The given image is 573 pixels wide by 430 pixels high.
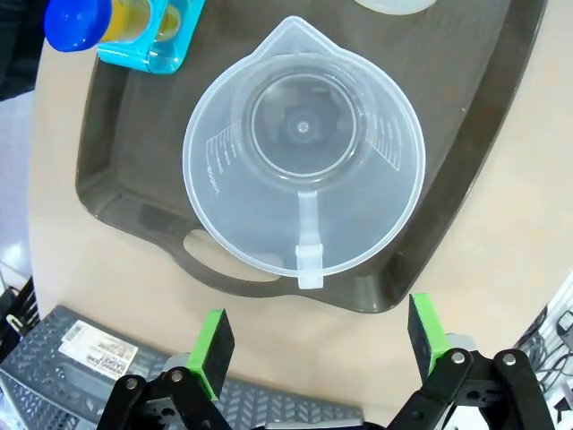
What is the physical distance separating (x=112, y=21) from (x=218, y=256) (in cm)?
20.6

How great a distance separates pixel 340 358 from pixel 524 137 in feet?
0.943

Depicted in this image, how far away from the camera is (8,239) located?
137.7 centimetres

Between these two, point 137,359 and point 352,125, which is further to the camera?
point 137,359

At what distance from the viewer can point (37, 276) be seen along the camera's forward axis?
1.013ft

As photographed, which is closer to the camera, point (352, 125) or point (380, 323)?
point (352, 125)

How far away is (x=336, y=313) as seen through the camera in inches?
11.96

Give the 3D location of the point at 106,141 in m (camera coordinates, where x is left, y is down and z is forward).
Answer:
(0.146, -0.063, 0.227)

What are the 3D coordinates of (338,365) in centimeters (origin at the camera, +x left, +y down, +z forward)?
(-5.6, 16.3, 33.7)

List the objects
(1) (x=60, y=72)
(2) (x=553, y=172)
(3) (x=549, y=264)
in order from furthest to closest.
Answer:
(3) (x=549, y=264) > (2) (x=553, y=172) > (1) (x=60, y=72)

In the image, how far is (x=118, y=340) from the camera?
0.320 m

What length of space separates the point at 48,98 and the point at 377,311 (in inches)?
13.66

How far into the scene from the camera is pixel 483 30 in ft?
0.602

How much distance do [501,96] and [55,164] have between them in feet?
1.245

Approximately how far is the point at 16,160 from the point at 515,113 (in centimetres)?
181.0

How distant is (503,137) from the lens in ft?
0.732

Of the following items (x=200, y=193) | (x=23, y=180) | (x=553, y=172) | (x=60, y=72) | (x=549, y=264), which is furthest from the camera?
(x=23, y=180)

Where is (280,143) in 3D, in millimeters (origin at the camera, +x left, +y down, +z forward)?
(6, -55, 232)

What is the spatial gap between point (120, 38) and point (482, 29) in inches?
9.55

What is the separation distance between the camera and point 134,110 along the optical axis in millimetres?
224

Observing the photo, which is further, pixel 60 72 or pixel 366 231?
pixel 60 72

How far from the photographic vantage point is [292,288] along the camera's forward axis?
0.854ft

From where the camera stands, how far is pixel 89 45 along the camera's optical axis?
0.356 ft
